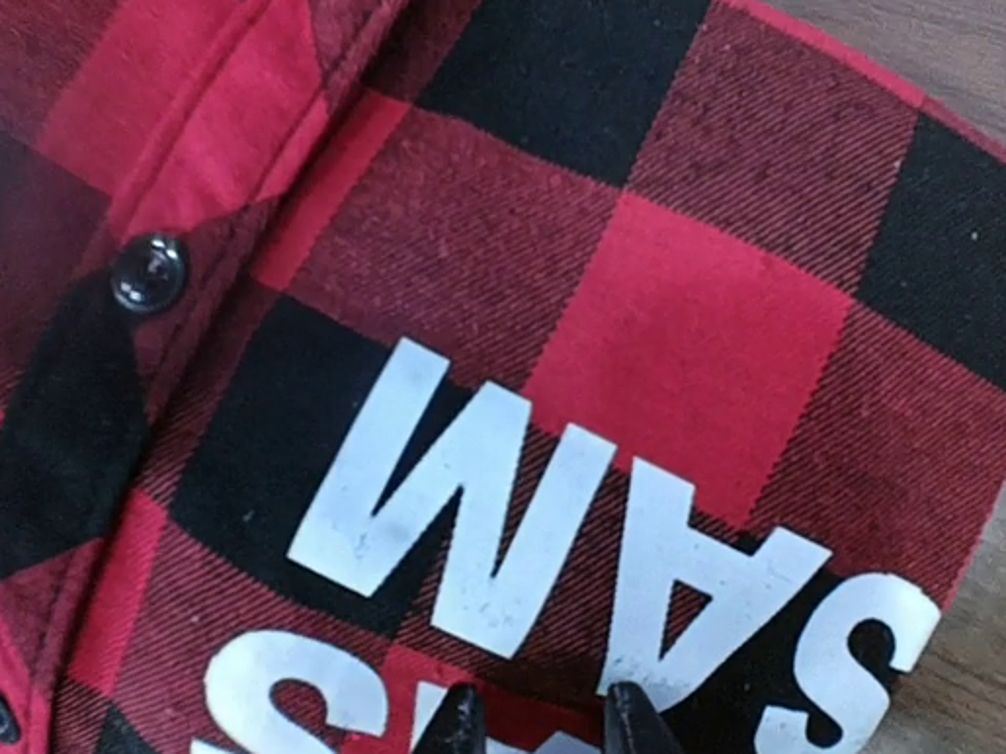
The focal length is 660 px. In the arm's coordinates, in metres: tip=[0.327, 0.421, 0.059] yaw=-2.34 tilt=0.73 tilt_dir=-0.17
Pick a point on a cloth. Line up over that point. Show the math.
Cloth: at (583, 336)
Going straight down, the gripper lands at: (552, 710)
Error right in the picture ≈ 0.005 m
Error up in the picture ≈ 0.060 m
Picture right, in the arm's axes = (cos(yaw), sin(yaw)) = (cos(-2.34), sin(-2.34)) = (-0.696, -0.718)
Picture up, in the arm's axes = (-sin(yaw), cos(yaw)) = (0.718, -0.696)
Move = error right × picture right + error up × picture up = 0.005 × (-0.696, -0.718) + 0.060 × (0.718, -0.696) = (0.040, -0.045) m
Goal = tip + move = (0.327, 0.421) + (0.040, -0.045) = (0.367, 0.376) m
Distance to move = √(0.040² + (-0.045)²) = 0.060 m
Lined up already (within 0.02 m)? 0.060 ≥ 0.02, so no
